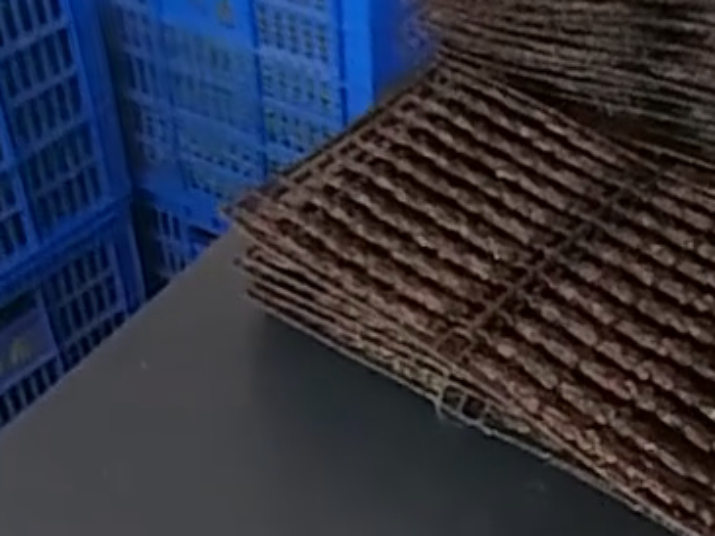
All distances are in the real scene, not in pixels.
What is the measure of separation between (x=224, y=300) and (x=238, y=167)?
60.9 cm

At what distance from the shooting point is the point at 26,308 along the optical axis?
137.3 centimetres

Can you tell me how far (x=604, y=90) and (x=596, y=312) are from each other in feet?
0.702

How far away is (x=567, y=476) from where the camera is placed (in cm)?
65.3

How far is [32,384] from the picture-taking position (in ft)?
4.602

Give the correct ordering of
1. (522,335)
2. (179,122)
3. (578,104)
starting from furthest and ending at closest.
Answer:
(179,122) > (578,104) > (522,335)

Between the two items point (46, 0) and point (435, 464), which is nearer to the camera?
point (435, 464)

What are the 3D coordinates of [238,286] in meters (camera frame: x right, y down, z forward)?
(-0.078, 0.012, 0.743)

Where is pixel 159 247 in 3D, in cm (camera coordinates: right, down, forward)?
(-26.2, -2.7, 151.4)

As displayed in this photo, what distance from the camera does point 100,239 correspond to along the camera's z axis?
1.386 m

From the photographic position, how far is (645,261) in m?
0.659

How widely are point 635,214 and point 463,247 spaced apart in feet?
0.361

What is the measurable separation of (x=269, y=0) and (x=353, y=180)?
1.592 feet

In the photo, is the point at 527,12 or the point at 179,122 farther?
the point at 179,122

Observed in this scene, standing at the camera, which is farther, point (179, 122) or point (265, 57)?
point (179, 122)

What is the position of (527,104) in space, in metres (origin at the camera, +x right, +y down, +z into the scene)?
(0.117, -0.112, 0.772)

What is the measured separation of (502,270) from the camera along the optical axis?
0.659 m

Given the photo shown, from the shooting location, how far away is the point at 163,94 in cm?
132.8

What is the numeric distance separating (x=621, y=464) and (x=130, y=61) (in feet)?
3.011

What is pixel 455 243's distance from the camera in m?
0.677

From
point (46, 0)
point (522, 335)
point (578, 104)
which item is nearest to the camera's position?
point (522, 335)

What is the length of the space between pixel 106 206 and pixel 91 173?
0.189ft

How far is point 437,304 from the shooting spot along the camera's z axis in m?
0.644
